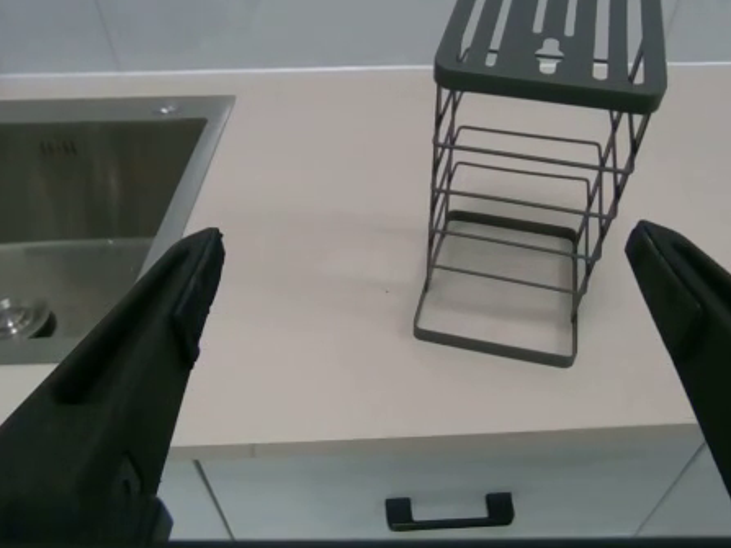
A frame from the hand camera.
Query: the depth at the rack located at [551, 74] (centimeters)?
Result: 24.9 cm
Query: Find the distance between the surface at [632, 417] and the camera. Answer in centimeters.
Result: 32.7 cm
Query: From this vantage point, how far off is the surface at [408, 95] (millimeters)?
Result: 677 mm
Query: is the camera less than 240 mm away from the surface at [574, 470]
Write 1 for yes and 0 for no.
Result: 0
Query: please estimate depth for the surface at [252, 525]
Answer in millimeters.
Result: 432 mm
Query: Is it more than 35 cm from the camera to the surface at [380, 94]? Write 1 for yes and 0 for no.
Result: 1
